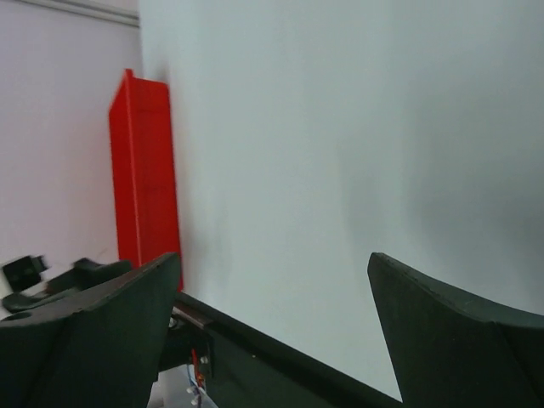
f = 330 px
**Checking: how far is the spot at pixel x=219, y=130 from my camera right now? Report lengths in millimeters. No need to be exact. Digits only.**
436

**Which is the far one, the spot at pixel x=263, y=342 or the tray at x=144, y=178?**
tray at x=144, y=178

**Is the spot at pixel x=75, y=193 set back farther from the camera than the spot at pixel x=155, y=148?**
yep

**Please report the distance between the lens and the spot at pixel x=248, y=118. Report lengths in millimeters. No need to be exact. Digits only.**
374

